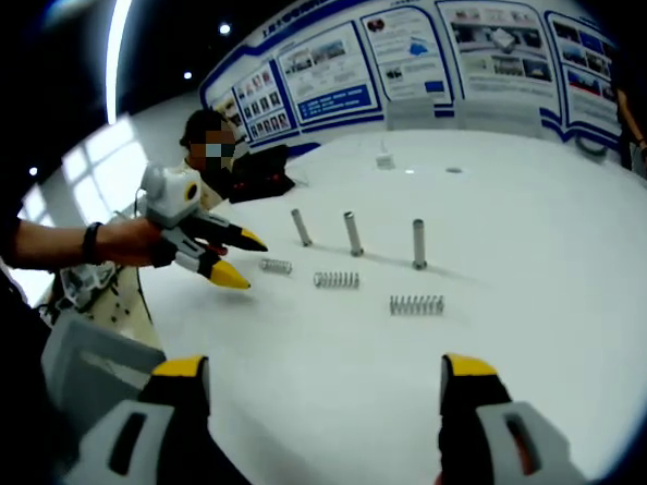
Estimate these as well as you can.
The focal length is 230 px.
Determine the distance from the spot at pixel (388, 416) to the spot at pixel (241, 125).
a. 4.04 meters
b. 7.90 meters
a.

Can you tell me which is farther away, the spot at pixel (342, 338) or the spot at pixel (160, 130)?
a. the spot at pixel (160, 130)
b. the spot at pixel (342, 338)
a.

What distance separates the spot at pixel (474, 262) from the camera?
a. 0.37 meters
b. 0.22 meters
c. 0.07 meters
d. 0.13 meters
b.

Order the spot at pixel (171, 114) and the spot at pixel (388, 416) by distance to the camera: which is closest?
a. the spot at pixel (171, 114)
b. the spot at pixel (388, 416)
b.

Work out how far the spot at pixel (336, 112) is from the camera's viewpoint.
a. 3.86 meters
b. 2.30 meters
c. 6.50 meters
d. 1.37 meters
b.

what depth is the spot at pixel (241, 125) at
a. 1.28 meters
b. 2.05 meters
c. 0.80 meters
d. 3.29 meters
d.

